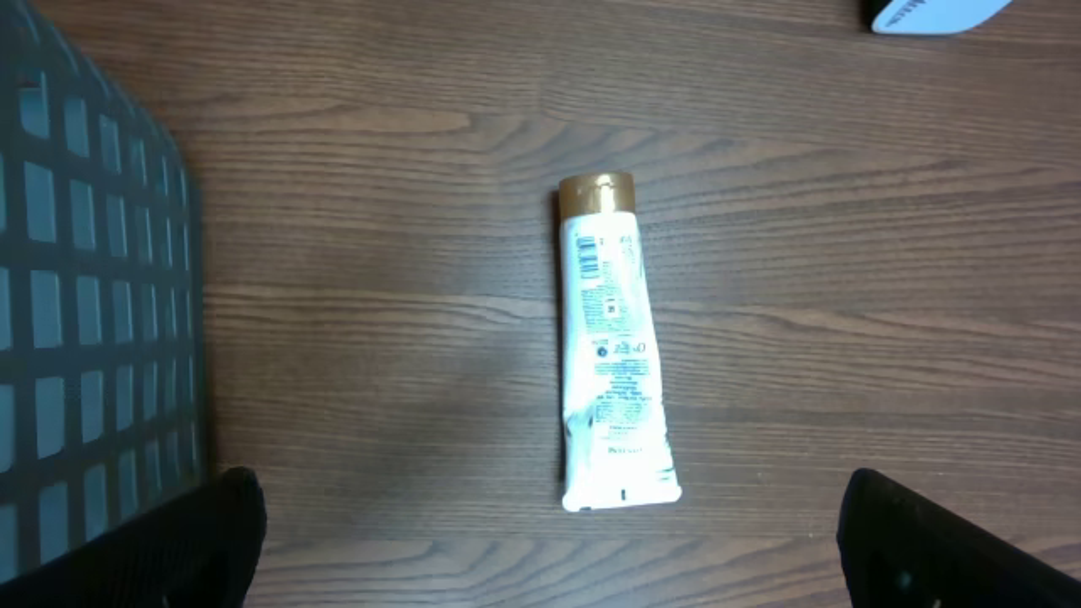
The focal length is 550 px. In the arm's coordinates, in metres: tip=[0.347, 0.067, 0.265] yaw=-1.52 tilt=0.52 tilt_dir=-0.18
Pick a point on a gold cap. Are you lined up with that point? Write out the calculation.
Gold cap: at (598, 193)
Where the gripper would land: (486, 375)
Gap right in the image: about 0.064 m
Gap up in the image: about 0.114 m
Image right, in the arm's axes = (cos(yaw), sin(yaw)) = (cos(-1.52), sin(-1.52)) = (0.051, -0.999)
Image up, in the arm's axes = (-sin(yaw), cos(yaw)) = (0.999, 0.051)
Move = gap right * image right + gap up * image up = 0.064 * (0.051, -0.999) + 0.114 * (0.999, 0.051) = (0.117, -0.058) m
New position = tip + move = (0.347, 0.067) + (0.117, -0.058) = (0.464, 0.009) m
Distance to move = sqrt(0.117^2 + (-0.058)^2) = 0.131 m
Lined up (within 0.02 m)? 0.131 >= 0.02, so no
